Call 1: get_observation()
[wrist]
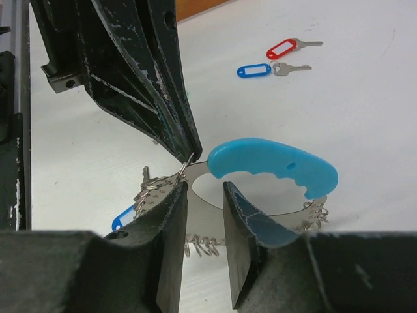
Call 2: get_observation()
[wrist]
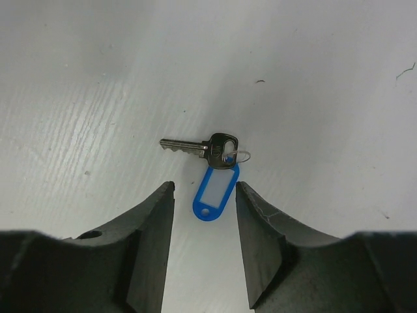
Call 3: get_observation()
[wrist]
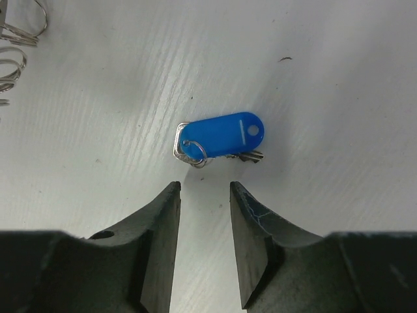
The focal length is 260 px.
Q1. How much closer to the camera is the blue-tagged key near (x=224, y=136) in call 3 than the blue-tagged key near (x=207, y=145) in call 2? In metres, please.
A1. 0.030

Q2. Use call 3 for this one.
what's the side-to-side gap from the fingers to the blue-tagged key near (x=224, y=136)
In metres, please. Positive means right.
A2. +0.011

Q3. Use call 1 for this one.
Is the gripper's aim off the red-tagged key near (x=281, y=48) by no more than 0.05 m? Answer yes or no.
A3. no

